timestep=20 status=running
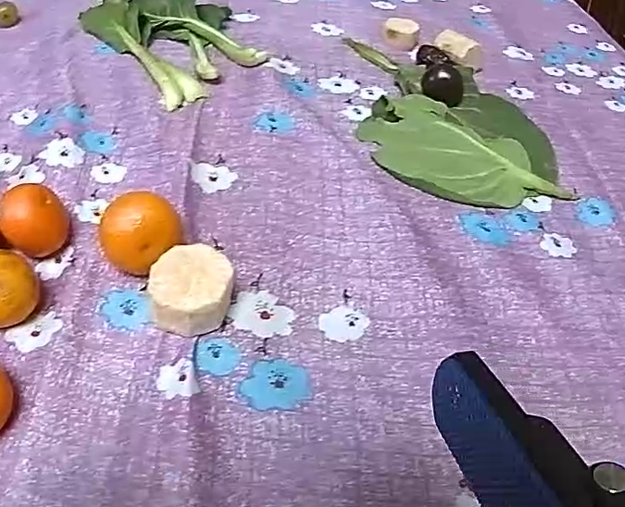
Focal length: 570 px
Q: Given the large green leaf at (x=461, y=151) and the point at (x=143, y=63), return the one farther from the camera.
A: point at (x=143, y=63)
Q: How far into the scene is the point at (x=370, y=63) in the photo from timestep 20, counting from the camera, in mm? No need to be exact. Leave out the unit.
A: 400
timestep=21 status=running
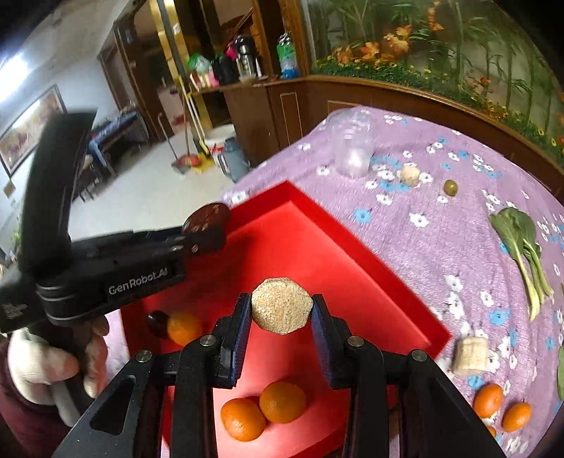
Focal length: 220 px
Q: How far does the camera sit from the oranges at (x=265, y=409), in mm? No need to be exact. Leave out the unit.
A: 118
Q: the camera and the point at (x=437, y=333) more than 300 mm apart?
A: Nope
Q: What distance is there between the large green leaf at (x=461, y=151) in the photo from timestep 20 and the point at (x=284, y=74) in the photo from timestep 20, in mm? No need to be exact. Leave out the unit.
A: 136
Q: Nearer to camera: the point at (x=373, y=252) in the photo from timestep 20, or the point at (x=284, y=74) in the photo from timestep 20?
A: point at (x=373, y=252) in the photo from timestep 20
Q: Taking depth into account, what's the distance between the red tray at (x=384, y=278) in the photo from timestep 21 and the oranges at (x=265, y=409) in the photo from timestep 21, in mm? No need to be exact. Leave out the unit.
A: 143
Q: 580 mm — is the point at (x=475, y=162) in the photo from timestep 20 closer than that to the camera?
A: Yep
